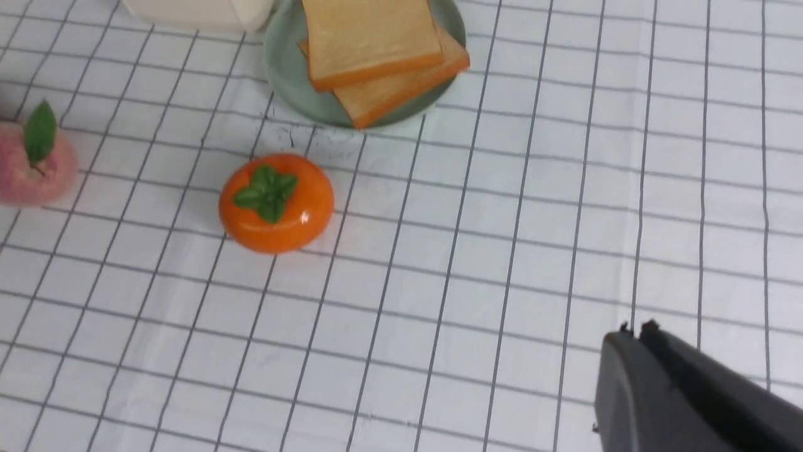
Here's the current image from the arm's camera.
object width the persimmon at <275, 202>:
87 millimeters
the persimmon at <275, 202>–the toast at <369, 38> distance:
169 millimeters
